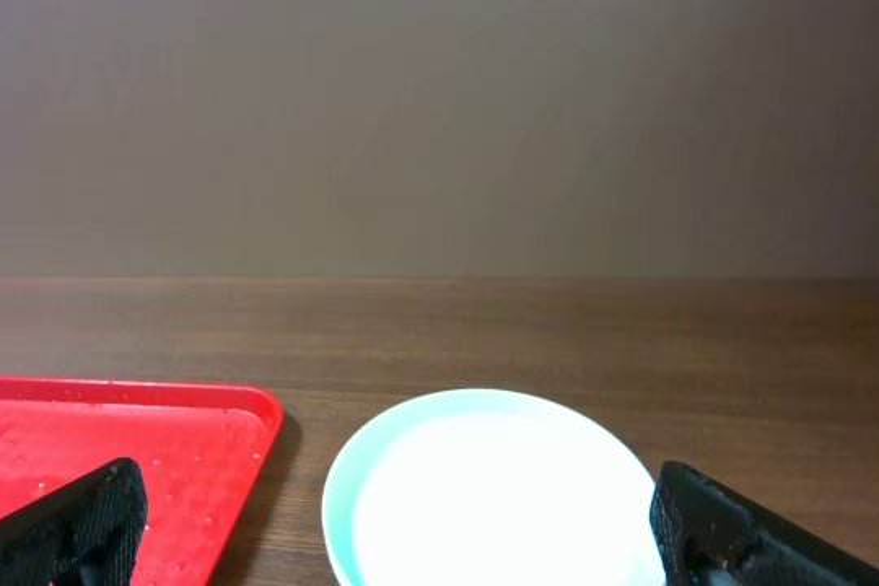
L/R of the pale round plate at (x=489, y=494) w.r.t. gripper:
Right.
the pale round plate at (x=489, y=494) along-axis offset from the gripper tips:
17.3 cm.
